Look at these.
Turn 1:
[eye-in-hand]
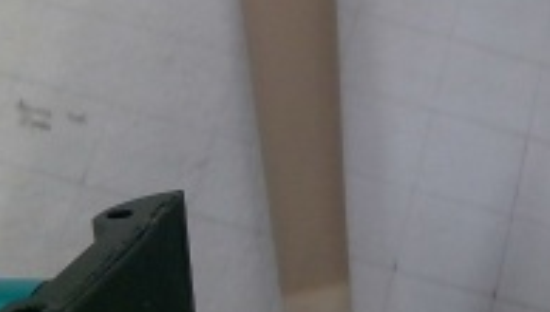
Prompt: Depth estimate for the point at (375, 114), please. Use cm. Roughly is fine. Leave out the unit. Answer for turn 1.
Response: 15

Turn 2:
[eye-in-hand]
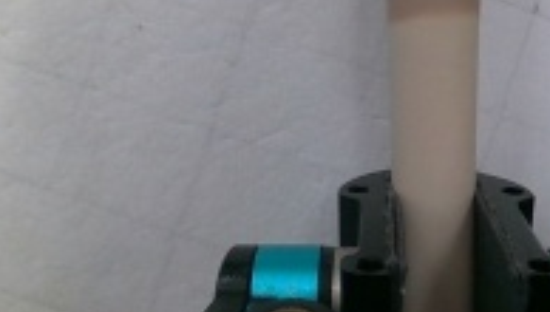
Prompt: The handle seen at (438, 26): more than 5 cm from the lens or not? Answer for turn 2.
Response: Yes.

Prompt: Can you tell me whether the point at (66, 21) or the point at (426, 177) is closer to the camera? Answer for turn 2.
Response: point at (426, 177)

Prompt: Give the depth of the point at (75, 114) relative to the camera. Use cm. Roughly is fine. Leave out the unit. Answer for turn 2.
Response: 12

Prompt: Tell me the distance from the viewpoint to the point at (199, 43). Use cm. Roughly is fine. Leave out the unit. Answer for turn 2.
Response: 12

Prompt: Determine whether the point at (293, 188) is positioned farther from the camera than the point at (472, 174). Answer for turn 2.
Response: Yes.

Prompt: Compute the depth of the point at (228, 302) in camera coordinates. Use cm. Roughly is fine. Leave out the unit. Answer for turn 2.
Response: 8

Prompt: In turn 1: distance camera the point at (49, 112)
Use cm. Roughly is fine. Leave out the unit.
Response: 15

